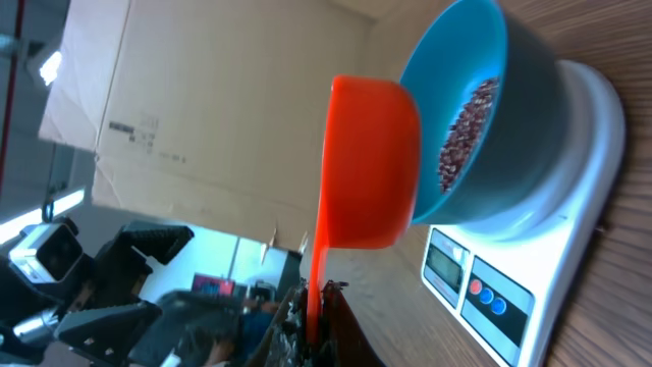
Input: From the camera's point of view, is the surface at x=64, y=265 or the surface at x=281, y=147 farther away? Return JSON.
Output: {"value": "surface at x=281, y=147"}
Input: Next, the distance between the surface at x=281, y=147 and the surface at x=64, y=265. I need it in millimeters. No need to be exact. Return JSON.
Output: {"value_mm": 785}
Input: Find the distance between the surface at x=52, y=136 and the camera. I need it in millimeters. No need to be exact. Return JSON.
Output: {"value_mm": 1000}
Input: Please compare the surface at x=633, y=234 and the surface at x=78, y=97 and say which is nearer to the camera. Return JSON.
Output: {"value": "surface at x=633, y=234"}
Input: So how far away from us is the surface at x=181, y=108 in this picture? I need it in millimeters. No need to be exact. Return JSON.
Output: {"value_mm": 1009}
